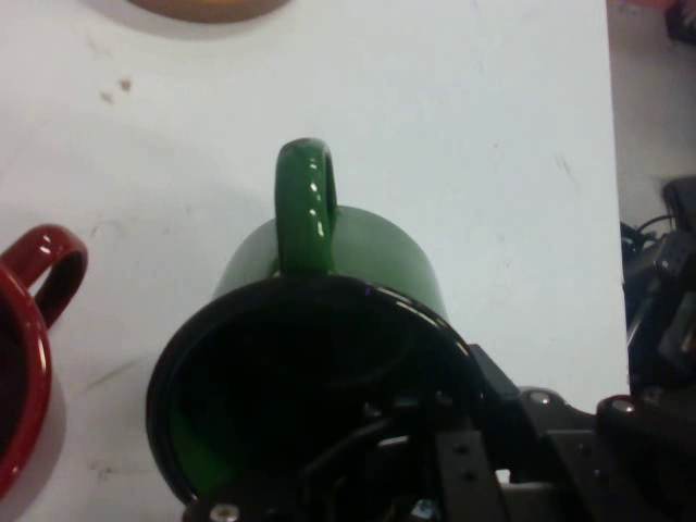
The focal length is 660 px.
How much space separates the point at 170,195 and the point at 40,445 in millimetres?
117

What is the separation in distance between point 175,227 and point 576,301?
0.203 m

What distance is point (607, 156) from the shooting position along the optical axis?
382 mm

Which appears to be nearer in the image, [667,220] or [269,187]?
[269,187]

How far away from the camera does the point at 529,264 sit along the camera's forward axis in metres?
0.339

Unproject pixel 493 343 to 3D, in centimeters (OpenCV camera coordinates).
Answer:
(7.0, 4.0, 31.7)

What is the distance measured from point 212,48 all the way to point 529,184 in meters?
0.181

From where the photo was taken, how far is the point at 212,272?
29.2cm

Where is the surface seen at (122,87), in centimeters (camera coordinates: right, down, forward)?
(-10.7, -8.2, 31.3)

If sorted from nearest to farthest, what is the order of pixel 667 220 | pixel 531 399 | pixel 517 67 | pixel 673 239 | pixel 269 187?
pixel 531 399, pixel 269 187, pixel 517 67, pixel 673 239, pixel 667 220

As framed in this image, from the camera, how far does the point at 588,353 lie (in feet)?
1.081

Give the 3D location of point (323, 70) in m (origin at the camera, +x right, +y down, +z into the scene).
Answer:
(-0.013, -0.101, 0.349)

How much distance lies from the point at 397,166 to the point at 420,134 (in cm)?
2.6

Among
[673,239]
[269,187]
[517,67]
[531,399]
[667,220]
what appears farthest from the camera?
[667,220]

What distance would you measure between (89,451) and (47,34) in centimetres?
19.5

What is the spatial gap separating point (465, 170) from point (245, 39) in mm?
134

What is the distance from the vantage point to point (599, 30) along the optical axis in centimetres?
42.2

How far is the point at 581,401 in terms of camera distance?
319mm

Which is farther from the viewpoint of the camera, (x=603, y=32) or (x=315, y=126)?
(x=603, y=32)

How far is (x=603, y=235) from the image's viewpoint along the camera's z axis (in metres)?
0.359

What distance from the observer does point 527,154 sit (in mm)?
366

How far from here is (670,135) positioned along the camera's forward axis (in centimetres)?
122.9
